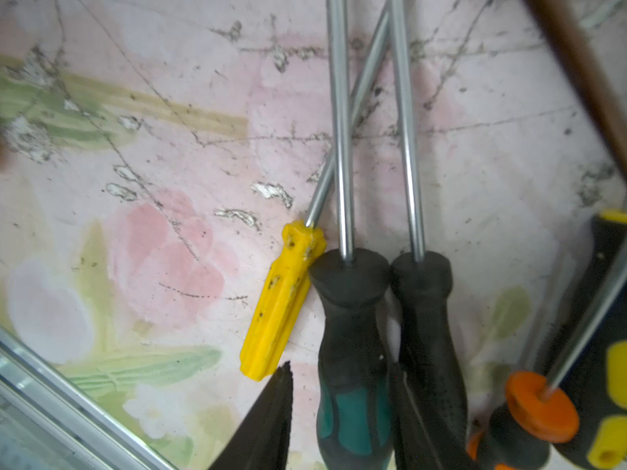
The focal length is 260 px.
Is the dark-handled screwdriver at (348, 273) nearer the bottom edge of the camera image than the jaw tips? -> no
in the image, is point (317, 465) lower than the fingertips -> yes
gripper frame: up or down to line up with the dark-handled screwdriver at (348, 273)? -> up
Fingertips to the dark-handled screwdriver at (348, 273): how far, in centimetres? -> 3.8
